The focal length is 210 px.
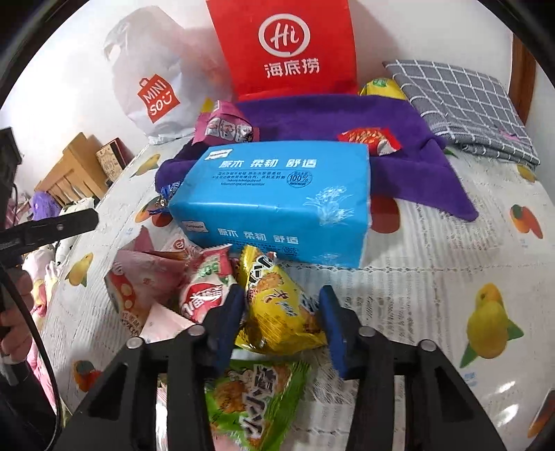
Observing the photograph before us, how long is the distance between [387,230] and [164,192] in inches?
10.00

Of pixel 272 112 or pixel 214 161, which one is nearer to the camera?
pixel 214 161

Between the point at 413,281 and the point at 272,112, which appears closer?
the point at 413,281

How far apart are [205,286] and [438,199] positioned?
0.708 ft

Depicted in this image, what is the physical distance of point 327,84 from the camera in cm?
29.7

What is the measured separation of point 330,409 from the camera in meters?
0.10

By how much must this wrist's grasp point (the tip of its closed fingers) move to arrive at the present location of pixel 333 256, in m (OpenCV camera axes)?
(0.035, -0.022, 0.019)

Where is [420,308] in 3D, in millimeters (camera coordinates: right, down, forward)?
(100, 52, 125)

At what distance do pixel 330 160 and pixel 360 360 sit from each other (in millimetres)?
126

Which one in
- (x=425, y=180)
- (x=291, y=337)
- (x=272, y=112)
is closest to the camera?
(x=291, y=337)

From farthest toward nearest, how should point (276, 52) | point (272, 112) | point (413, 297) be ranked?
point (272, 112) → point (276, 52) → point (413, 297)

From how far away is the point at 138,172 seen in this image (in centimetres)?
34.5

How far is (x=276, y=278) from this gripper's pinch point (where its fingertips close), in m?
0.02

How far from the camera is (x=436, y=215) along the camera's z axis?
0.17m

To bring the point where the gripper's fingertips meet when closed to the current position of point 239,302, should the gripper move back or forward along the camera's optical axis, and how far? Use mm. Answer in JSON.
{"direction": "back", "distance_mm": 25}

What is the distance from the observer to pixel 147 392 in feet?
0.16

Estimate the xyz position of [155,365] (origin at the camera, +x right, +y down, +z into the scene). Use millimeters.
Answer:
(-49, 50, 60)

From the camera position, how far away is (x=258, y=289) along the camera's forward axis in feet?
0.37

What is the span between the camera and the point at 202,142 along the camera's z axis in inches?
8.48

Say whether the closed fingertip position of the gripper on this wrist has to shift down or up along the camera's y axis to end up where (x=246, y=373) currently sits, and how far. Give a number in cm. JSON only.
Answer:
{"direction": "down", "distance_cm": 2.8}

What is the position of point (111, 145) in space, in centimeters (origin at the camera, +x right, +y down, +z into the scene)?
(-63.3, -33.4, 55.0)

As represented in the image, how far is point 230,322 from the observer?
87 mm

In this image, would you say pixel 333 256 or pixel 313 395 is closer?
pixel 313 395

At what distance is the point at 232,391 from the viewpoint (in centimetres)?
7.7

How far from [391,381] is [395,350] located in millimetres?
21

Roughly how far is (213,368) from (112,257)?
25.3 centimetres

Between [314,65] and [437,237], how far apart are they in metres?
0.32
